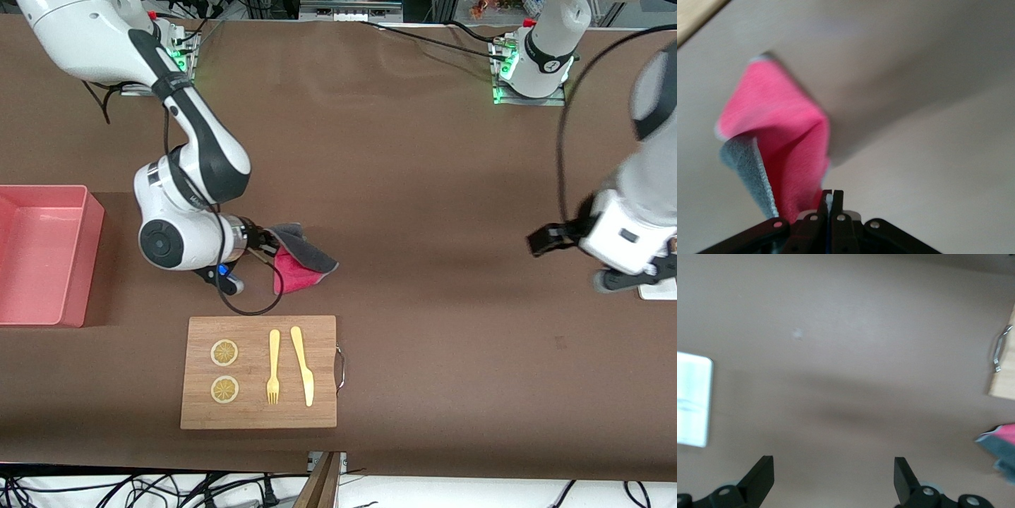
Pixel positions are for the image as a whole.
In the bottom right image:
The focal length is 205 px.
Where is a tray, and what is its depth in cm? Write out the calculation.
Location: (693, 399)
Endpoints: (695, 355), (695, 446)
Size in the image = 446 − 355 = 91 px
Physical size ≈ 24.4 cm
Depth = focal length × physical size ÷ size in the image = 205 × 24.4 ÷ 91 = 55.0 cm
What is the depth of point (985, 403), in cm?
53.0
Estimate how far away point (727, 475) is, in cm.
56.7
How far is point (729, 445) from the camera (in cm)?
55.2
